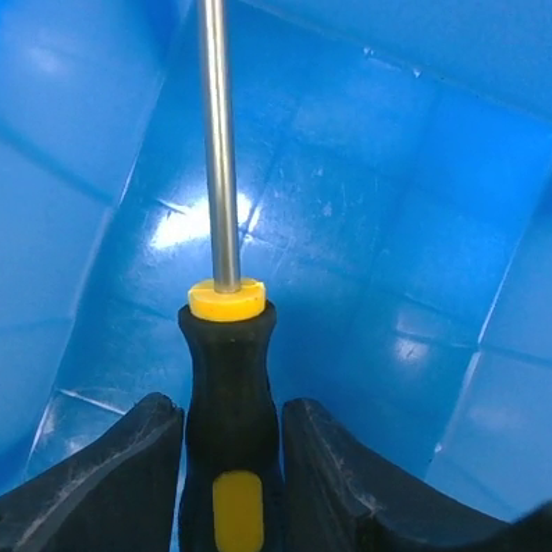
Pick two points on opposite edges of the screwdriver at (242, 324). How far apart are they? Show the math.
Real size ≈ 1.9 cm
Opposite edges: (182, 328), (275, 323)
Size in the image = √((275 − 182)² + (328 − 323)²) = 93 px
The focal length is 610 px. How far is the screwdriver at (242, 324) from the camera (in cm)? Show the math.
Distance = focal length × real size ÷ size in the image = 610 × 1.9 ÷ 93 = 12.5 cm
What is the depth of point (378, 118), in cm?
18.8
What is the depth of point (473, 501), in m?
0.17
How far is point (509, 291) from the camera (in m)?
0.19
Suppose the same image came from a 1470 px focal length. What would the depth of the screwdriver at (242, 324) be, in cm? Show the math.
Distance = focal length × real size ÷ size in the image = 1470 × 1.9 ÷ 93 = 30.0 cm
